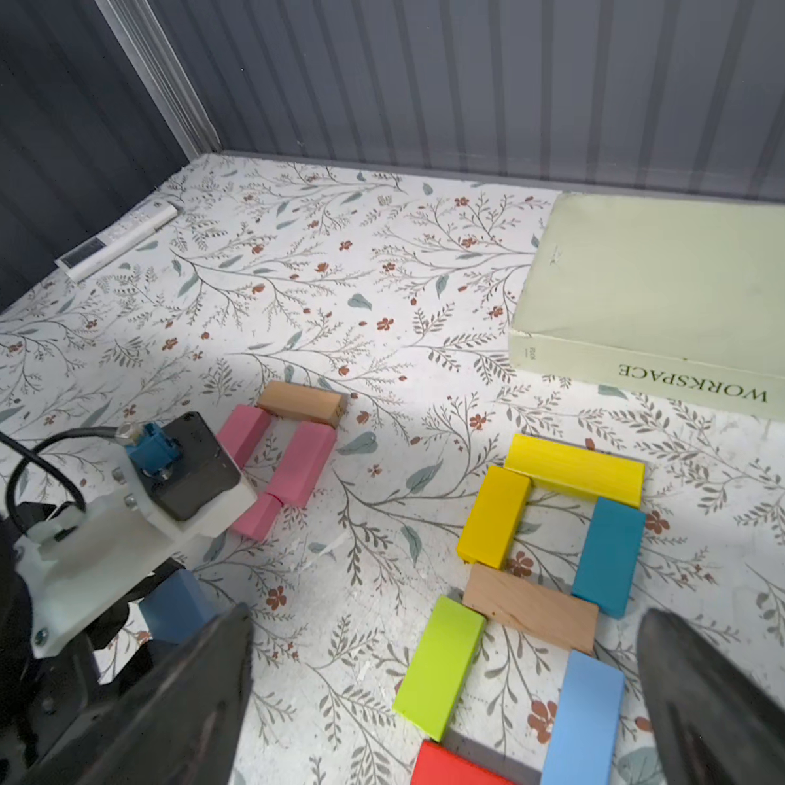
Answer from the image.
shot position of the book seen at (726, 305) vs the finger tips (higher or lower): higher
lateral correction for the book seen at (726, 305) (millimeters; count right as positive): 200
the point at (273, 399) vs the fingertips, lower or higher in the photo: higher
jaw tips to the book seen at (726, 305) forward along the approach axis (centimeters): 25.1
